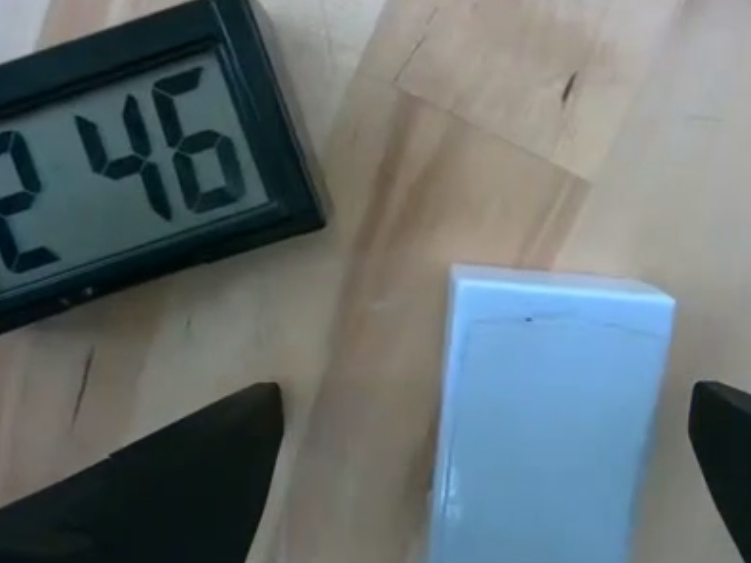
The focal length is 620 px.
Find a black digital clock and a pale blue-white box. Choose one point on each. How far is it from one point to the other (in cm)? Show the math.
Black digital clock: pixel (77, 164), depth ≈ 8.3 cm
Pale blue-white box: pixel (544, 446), depth ≈ 9.4 cm
Gap across the image ≈ 7.7 cm
Depth gap = 9.4 - 8.3 = 1.1 cm
Total distance = √(gap across the image² + depth gap²) = √(7.7² + 1.1²) = 7.8 cm
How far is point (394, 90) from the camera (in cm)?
9.4
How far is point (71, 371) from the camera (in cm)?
10.2
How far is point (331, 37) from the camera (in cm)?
9.1
